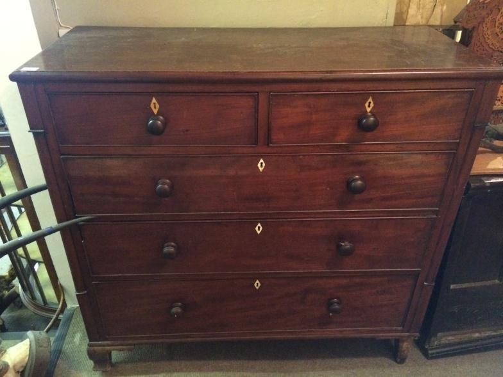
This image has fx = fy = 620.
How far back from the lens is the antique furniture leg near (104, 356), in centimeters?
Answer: The depth is 198.6 cm.
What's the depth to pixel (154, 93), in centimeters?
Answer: About 157.0 cm from the camera.
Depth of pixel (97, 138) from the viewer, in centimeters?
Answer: Somewhere near 161.7 cm.
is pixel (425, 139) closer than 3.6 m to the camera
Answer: Yes
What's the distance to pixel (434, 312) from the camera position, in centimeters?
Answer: Estimated at 199.8 cm.
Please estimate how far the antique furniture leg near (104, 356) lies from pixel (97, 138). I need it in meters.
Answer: Best guess: 0.766 m.
